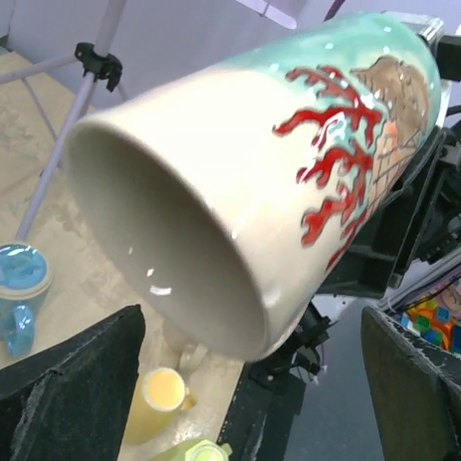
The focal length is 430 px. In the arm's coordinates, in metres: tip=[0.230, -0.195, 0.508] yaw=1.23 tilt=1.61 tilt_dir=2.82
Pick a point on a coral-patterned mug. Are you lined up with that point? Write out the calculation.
Coral-patterned mug: at (234, 173)
Where the gripper would land, going straight down: (251, 312)
Gap right in the picture ≈ -0.033 m
Gap up in the picture ≈ 0.001 m
Picture right, in the arm's axes = (cos(yaw), sin(yaw)) = (cos(1.23), sin(1.23)) = (0.334, 0.942)
Picture up, in the arm's axes = (-sin(yaw), cos(yaw)) = (-0.942, 0.334)
Move = gap right × picture right + gap up × picture up = -0.033 × (0.334, 0.942) + 0.001 × (-0.942, 0.334) = (-0.012, -0.031) m
New position = tip + move = (0.230, -0.195) + (-0.012, -0.031) = (0.218, -0.226) m
Distance to move = √((-0.012)² + (-0.031)²) = 0.033 m
Lined up (within 0.02 m)? 0.033 ≥ 0.02, so no
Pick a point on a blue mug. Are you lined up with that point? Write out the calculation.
Blue mug: at (11, 281)
Where the gripper would land, going straight down: (251, 312)
Gap right in the picture ≈ -0.112 m
Gap up in the picture ≈ 0.222 m
Picture right, in the arm's axes = (cos(yaw), sin(yaw)) = (cos(1.23), sin(1.23)) = (0.334, 0.942)
Picture up, in the arm's axes = (-sin(yaw), cos(yaw)) = (-0.942, 0.334)
Move = gap right × picture right + gap up × picture up = -0.112 × (0.334, 0.942) + 0.222 × (-0.942, 0.334) = (-0.247, -0.031) m
New position = tip + move = (0.230, -0.195) + (-0.247, -0.031) = (-0.017, -0.226) m
Distance to move = √((-0.247)² + (-0.031)²) = 0.249 m
Lined up (within 0.02 m)? 0.249 ≥ 0.02, so no
